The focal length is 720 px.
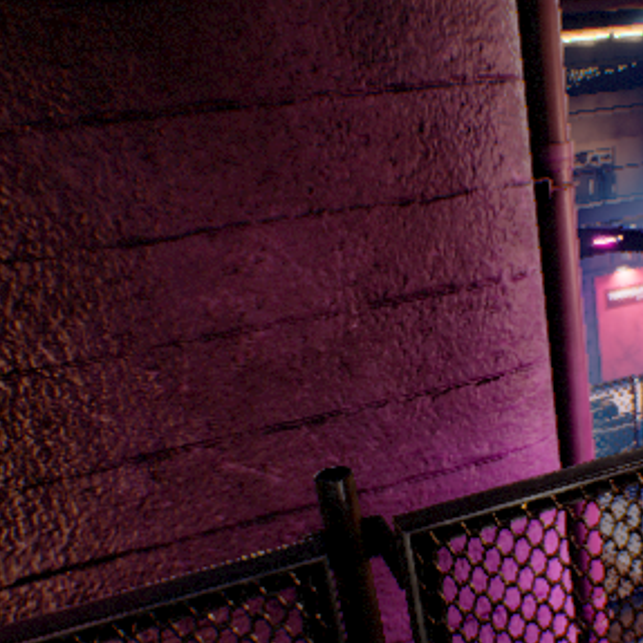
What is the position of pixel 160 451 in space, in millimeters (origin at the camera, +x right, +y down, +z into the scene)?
(-608, 526, 2908)

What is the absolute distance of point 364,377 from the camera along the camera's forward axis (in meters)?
3.01

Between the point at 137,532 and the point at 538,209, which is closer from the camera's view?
the point at 137,532

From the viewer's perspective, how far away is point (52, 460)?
9.34 feet

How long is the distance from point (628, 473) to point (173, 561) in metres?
2.12

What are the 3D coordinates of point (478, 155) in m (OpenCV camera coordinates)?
(0.66, -0.67, 2.99)

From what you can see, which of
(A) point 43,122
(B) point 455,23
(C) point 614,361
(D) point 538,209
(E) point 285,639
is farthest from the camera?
(C) point 614,361

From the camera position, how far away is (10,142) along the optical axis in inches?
106

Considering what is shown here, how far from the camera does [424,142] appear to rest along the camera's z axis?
2.93m

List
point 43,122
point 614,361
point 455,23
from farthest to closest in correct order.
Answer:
point 614,361
point 455,23
point 43,122

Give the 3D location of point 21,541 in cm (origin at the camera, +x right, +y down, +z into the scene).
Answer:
(-111, 85, 286)

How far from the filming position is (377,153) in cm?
290

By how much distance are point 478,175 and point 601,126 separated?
5017cm

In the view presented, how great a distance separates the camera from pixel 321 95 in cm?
284

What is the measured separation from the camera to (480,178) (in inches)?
118

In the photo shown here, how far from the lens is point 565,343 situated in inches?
143

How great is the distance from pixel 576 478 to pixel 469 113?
1996 millimetres

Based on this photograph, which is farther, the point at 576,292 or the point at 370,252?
the point at 576,292

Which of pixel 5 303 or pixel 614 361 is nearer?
pixel 5 303

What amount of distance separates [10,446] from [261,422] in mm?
897

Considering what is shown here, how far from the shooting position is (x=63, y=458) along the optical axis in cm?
285

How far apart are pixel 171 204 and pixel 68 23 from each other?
2.08ft

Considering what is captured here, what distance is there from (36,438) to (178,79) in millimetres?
1390
